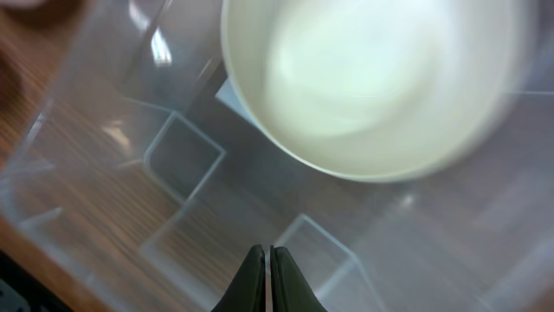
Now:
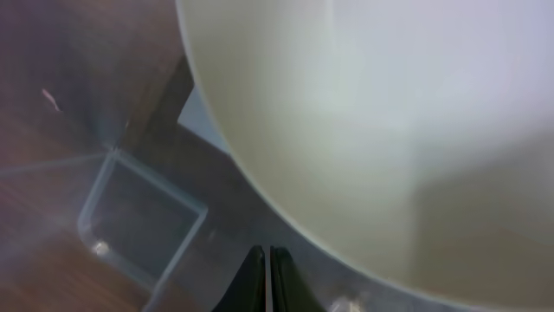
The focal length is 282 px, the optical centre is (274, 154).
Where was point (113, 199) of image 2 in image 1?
[169, 142]
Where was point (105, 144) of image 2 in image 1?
[170, 108]
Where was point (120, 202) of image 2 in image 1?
[173, 144]
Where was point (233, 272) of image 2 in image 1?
[237, 194]
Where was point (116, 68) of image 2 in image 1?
[184, 65]
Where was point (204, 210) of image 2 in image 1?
[225, 150]
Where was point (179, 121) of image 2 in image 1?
[216, 96]
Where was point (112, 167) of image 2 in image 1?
[172, 122]
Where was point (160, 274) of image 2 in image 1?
[190, 194]
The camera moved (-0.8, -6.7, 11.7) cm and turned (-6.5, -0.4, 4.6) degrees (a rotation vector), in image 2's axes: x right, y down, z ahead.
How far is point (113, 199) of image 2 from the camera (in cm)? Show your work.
Match in image 1: (169, 142)
Lens distortion: small
Corrected for the turn = (169, 142) rotated by (6.5, 0.4, -4.6) degrees = (168, 118)
Shift in y = 118 − 199 = -81 px
Pixels from centre = 118 − 154 = -36 px
Depth = (focal length × move down − pixels from centre × move ahead) / shift = (282 × (-6.7) − (-36) × 11.7) / (-81) = (-1889.4 − (-421.2)) / (-81) = -1468.2 / (-81) = 18.1 cm
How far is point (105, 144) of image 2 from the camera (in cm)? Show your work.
Match in image 1: (170, 108)
Lens distortion: small
Corrected for the turn = (170, 108) rotated by (6.5, 0.4, -4.6) degrees = (165, 83)
Shift in y = 83 − 144 = -61 px
Pixels from centre = 83 − 154 = -71 px
Depth = (focal length × move down − pixels from centre × move ahead) / shift = (282 × (-6.7) − (-71) × 11.7) / (-61) = (-1889.4 − (-830.7)) / (-61) = -1058.7 / (-61) = 17.4 cm
